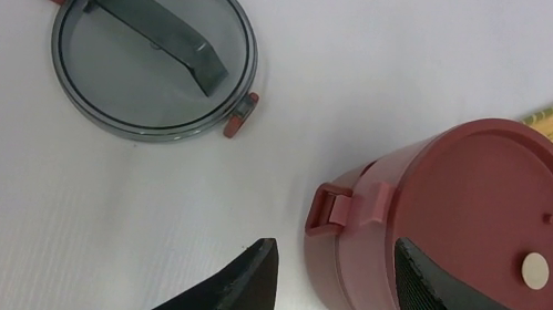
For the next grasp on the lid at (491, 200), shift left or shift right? Looks like right.
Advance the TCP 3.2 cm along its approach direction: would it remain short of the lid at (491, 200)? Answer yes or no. yes
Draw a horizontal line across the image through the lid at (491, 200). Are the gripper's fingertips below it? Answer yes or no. Yes.
